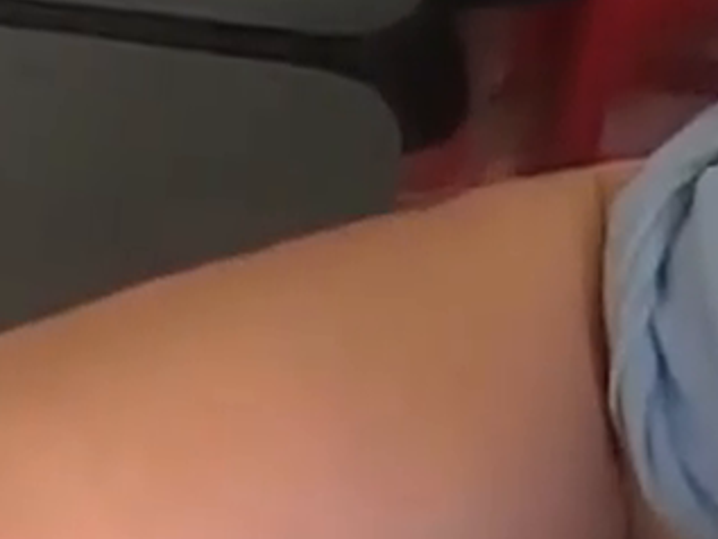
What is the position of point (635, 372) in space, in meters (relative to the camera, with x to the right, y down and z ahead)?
(0.048, 0.018, 0.328)

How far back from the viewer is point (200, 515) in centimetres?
28.9

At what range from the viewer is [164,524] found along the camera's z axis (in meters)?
0.284

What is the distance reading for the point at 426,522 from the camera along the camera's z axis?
1.053 feet

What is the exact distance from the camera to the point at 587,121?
57.59 inches

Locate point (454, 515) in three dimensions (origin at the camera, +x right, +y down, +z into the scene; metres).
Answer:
(0.016, 0.043, 0.324)

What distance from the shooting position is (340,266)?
342 millimetres

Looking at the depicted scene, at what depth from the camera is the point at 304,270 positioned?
33.9cm

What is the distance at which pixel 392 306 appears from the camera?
0.336m

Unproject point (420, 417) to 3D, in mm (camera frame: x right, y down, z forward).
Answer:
(10, 26, 323)

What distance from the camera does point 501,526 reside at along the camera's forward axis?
33.1 cm

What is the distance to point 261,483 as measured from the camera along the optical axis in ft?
0.985
